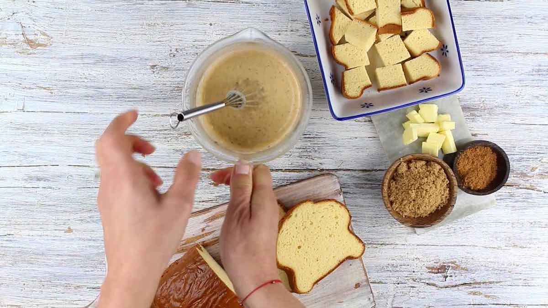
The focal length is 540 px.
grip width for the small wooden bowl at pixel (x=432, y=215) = 4.0 inches
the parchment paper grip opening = 4.7 inches
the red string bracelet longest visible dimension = 2.0 inches
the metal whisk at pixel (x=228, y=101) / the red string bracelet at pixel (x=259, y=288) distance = 8.5 inches
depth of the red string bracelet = 23.5 inches
